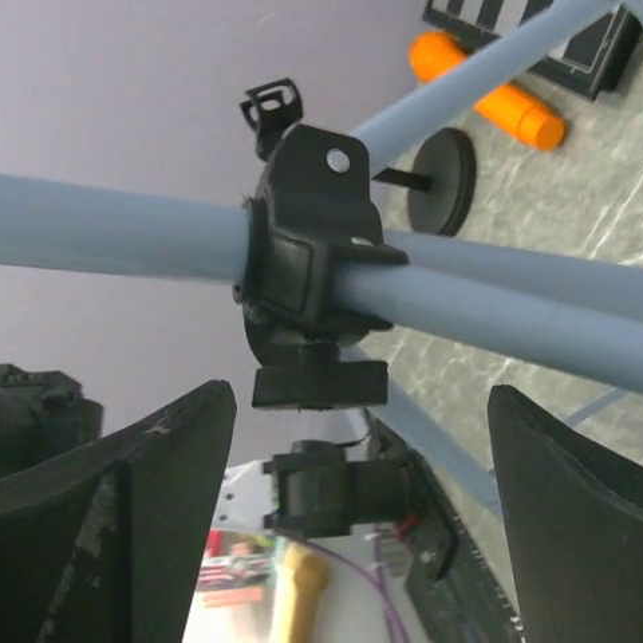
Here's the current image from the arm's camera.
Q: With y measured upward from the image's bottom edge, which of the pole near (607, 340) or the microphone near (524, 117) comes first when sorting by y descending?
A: The microphone
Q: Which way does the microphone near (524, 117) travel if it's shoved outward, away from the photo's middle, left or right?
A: Right
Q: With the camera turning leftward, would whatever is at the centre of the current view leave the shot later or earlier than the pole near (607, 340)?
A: Later
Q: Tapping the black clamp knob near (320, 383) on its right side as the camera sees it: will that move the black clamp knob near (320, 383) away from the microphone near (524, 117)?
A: Yes
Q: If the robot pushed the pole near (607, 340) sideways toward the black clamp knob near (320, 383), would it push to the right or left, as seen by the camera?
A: Left
